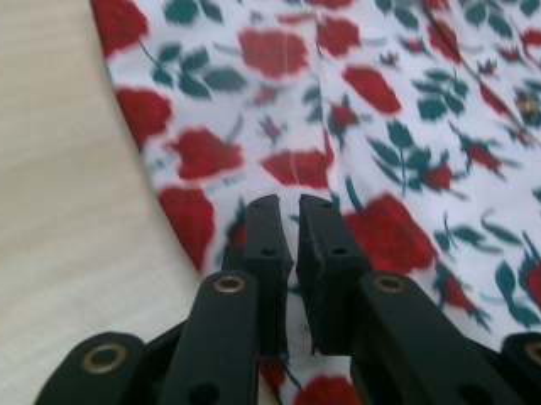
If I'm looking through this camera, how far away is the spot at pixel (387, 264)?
roughly 4.9 in
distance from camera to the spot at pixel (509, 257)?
roughly 5.8 in
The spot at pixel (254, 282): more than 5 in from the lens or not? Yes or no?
no
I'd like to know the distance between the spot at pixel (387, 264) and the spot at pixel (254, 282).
roughly 2.7 in
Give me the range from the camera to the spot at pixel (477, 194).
roughly 6.2 in
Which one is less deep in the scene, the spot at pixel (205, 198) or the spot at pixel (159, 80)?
the spot at pixel (205, 198)
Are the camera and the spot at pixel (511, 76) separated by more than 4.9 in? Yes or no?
yes
